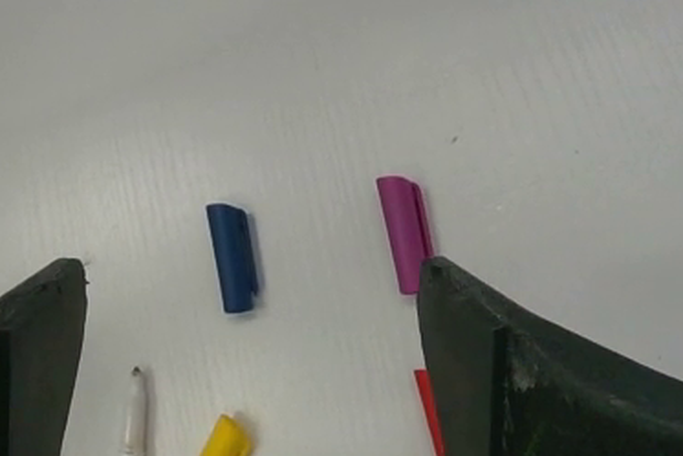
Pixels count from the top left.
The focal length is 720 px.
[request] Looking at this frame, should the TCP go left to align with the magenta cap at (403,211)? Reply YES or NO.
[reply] NO.
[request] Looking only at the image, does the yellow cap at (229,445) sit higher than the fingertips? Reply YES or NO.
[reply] NO.
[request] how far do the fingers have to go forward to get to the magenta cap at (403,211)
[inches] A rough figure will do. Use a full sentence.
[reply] Depth-wise, along the approach, the magenta cap at (403,211) lies in front of the fingers by 3 inches.
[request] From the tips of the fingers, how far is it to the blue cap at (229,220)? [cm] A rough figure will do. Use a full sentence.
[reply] Distance from the claw tips to the blue cap at (229,220) is estimated at 12 centimeters.
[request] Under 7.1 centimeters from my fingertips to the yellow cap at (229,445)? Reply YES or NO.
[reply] NO.
